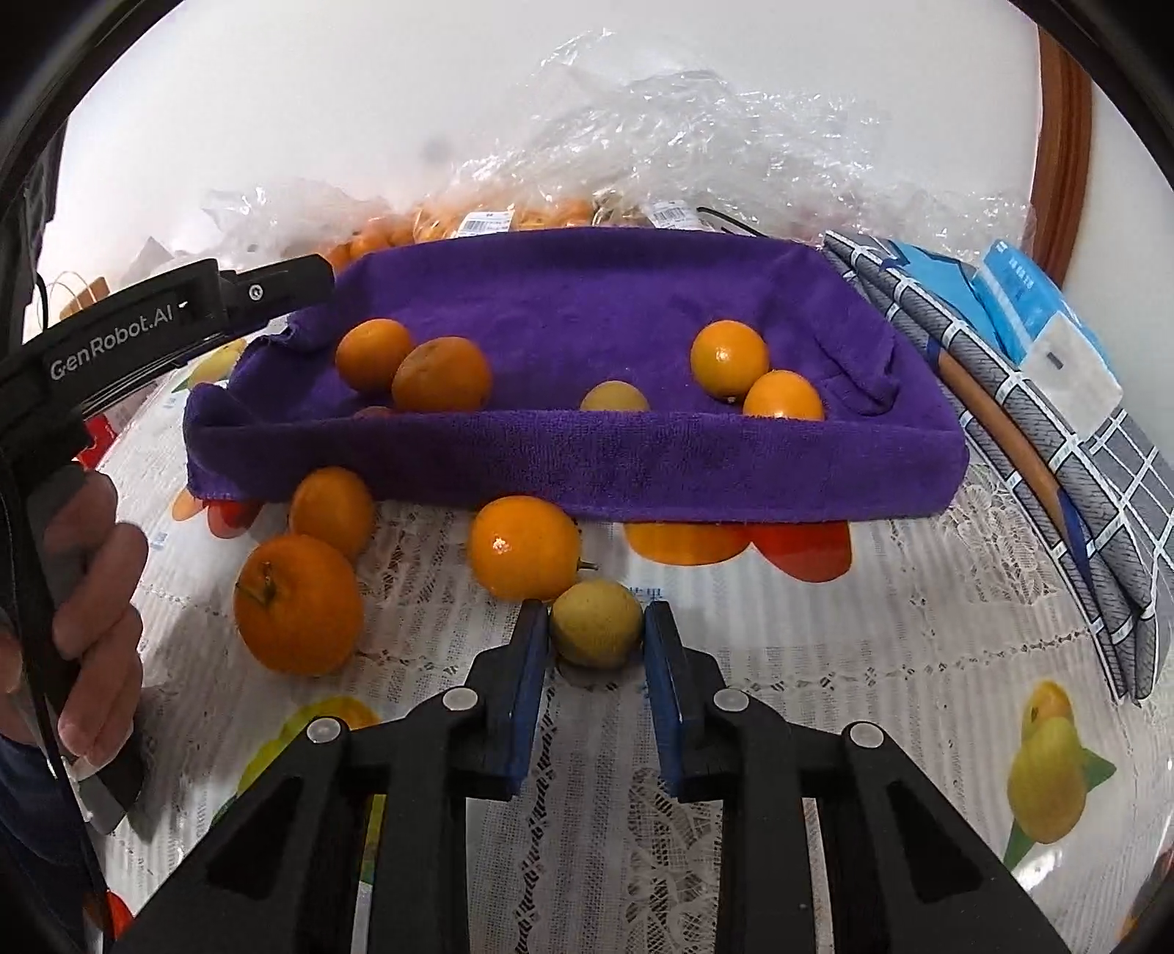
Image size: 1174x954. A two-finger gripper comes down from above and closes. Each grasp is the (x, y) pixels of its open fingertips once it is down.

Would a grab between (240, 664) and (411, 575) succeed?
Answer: Yes

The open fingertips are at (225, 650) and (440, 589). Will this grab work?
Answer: Yes

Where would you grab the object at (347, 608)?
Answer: [[264, 704], [381, 554]]

